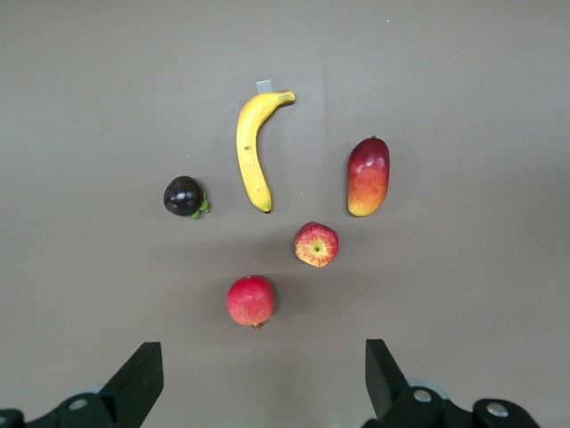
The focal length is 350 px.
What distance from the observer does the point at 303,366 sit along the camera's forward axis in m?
0.63

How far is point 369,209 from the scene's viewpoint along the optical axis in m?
0.53

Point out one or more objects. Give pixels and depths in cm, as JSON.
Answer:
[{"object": "apple", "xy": [316, 245], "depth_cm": 52.4}]

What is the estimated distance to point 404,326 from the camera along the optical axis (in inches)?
24.07

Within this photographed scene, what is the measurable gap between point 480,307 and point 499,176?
228mm

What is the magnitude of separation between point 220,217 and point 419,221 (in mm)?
334

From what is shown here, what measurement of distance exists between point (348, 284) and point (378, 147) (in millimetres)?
239

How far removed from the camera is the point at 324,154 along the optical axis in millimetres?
560

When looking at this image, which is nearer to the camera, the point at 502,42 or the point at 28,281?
the point at 502,42

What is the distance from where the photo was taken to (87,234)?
1.913 feet

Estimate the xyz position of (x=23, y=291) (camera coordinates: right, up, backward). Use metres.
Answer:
(-0.464, -0.129, -0.601)

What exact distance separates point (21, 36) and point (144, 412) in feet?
2.09

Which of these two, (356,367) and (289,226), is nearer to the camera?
(289,226)

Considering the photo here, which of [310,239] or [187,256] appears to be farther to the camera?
[187,256]

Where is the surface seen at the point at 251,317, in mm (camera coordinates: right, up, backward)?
(-57, -158, -546)

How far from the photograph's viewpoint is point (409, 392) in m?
0.11

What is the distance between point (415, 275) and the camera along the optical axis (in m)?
0.59

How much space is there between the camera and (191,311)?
1.996ft
